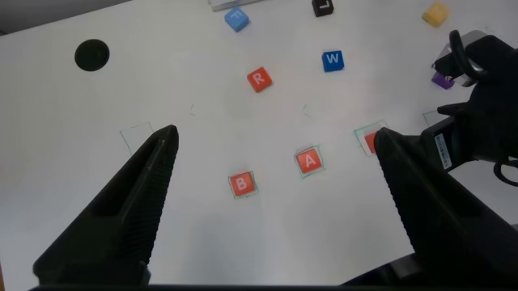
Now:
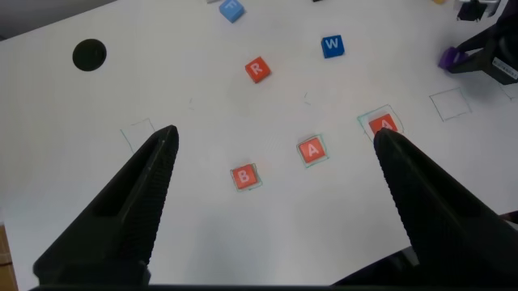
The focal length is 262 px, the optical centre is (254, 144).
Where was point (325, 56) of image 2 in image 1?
[325, 70]
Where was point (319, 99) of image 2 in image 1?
[317, 112]
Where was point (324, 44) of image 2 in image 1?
[324, 59]
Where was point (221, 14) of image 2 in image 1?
[226, 23]
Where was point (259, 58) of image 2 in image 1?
[261, 68]
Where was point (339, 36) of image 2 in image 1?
[340, 52]
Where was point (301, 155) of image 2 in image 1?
[298, 165]
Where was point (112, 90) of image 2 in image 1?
[114, 91]
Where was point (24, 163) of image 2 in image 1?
[19, 161]
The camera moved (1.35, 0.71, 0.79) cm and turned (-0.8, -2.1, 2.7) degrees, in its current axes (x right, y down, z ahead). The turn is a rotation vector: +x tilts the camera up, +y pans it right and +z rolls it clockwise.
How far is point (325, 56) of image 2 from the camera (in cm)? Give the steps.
Same point in image 1: (325, 70)
Lens distortion: small
Corrected for the turn = (325, 70) rotated by (0.8, 2.1, -2.7) degrees = (332, 62)
Parallax in x = 332 − 325 = 7 px, too small to triangulate
Depth ≈ 42.5 cm
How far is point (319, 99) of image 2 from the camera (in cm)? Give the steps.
Same point in image 1: (317, 112)
Lens distortion: small
Corrected for the turn = (317, 112) rotated by (0.8, 2.1, -2.7) degrees = (326, 105)
Parallax in x = 326 − 319 = 7 px, too small to triangulate
Depth ≈ 42.0 cm
